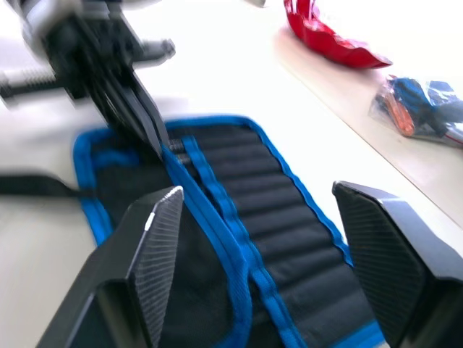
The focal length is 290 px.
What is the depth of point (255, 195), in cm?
21.9
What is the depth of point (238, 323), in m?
0.15
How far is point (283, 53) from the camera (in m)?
0.43
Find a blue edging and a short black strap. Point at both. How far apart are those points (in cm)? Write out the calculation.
Blue edging: at (290, 335), depth ≈ 15.3 cm
Short black strap: at (36, 185), depth ≈ 17.3 cm
Offset in the image plane ≈ 17.2 cm
Depth offset = 17.3 − 15.3 = 2.0 cm
Total distance = √(offset in the image plane² + depth offset²) = √(17.2² + 2.0²) = 17.3 cm
